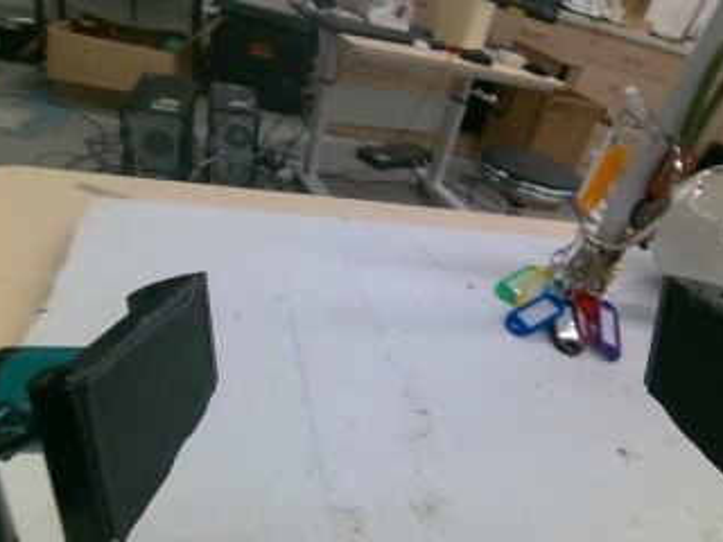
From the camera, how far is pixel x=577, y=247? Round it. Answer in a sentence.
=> The estimated depth of pixel x=577, y=247 from the camera is 14 in.
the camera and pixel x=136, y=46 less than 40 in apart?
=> no
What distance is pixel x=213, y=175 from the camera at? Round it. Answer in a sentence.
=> From the viewpoint of this photo, pixel x=213, y=175 is 65 in away.
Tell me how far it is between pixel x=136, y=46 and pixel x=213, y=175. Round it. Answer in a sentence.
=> Pixel x=136, y=46 and pixel x=213, y=175 are 36 in apart.
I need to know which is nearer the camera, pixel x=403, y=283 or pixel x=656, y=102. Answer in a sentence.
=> Between pixel x=656, y=102 and pixel x=403, y=283, the nearer to the camera turns out to be pixel x=403, y=283.
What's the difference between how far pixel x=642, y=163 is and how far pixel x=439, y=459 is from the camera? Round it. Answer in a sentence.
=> Relative to the camera, pixel x=642, y=163 is deeper than pixel x=439, y=459 by 3 in.
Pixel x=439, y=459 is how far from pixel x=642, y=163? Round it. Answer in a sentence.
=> The direct distance between pixel x=642, y=163 and pixel x=439, y=459 works out to 9 in.
